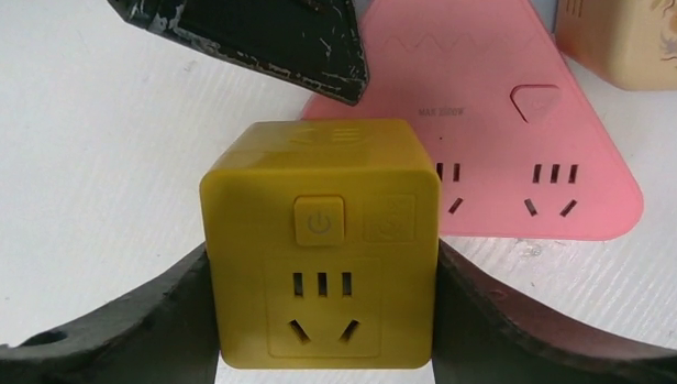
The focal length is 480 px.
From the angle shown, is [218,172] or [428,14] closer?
[218,172]

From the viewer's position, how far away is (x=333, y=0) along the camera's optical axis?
0.145 metres

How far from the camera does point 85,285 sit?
25.5 cm

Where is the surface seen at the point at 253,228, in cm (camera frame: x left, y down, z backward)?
(2.0, 0.9, -11.3)

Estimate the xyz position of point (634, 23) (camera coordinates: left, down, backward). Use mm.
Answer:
(-91, -52, -147)

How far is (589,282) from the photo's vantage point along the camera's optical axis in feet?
0.732

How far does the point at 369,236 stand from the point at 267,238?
2.5 cm

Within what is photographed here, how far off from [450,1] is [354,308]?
118mm

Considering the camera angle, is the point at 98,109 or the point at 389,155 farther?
the point at 98,109

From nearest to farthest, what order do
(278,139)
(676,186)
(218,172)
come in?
(218,172) < (278,139) < (676,186)

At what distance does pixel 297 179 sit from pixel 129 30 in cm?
17.5

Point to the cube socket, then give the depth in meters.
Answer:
[320,253], 0.115 meters

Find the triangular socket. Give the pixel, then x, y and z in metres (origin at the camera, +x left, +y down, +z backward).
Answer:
(490, 110), at (-0.057, -0.031, -0.179)

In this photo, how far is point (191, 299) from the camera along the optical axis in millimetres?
104

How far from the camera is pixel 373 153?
4.72 inches

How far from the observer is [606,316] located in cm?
22.4

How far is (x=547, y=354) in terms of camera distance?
66 millimetres

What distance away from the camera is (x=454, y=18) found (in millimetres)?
174
